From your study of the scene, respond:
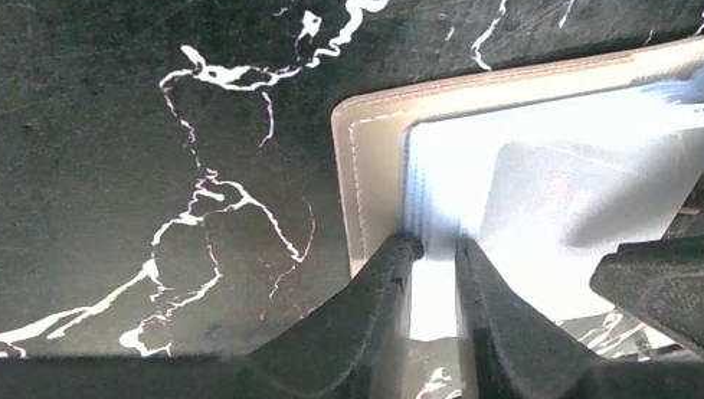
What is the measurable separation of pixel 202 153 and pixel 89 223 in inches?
1.06

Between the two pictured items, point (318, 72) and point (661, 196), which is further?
point (661, 196)

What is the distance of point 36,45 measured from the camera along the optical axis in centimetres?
8.8

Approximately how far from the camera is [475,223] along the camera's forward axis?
0.475ft

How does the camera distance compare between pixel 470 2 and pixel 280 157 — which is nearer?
pixel 470 2

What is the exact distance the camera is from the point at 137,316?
15.4 cm

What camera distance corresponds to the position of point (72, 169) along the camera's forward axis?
10.9 centimetres

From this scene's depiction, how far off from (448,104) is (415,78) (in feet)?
0.03

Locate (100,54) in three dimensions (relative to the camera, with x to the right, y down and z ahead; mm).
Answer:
(-35, -20, 91)

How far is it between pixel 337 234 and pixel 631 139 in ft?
0.23

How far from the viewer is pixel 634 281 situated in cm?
13.2

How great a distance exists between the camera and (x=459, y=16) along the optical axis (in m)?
0.10

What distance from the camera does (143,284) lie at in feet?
0.47

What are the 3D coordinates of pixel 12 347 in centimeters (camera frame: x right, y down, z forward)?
(-7.5, 3.3, 15.2)

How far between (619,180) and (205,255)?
96 millimetres

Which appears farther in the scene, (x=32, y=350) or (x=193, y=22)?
(x=32, y=350)

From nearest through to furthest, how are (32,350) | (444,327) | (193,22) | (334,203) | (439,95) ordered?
(193,22) < (439,95) < (334,203) < (32,350) < (444,327)

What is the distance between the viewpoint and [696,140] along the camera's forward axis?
0.442ft

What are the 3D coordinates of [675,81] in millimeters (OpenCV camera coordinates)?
(68, -25, 122)

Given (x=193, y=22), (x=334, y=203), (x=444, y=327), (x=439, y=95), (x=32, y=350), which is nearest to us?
(x=193, y=22)

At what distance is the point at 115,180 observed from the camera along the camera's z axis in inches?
4.47

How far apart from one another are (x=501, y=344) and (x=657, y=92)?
7.4 centimetres

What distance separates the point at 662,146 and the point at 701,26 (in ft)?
0.10
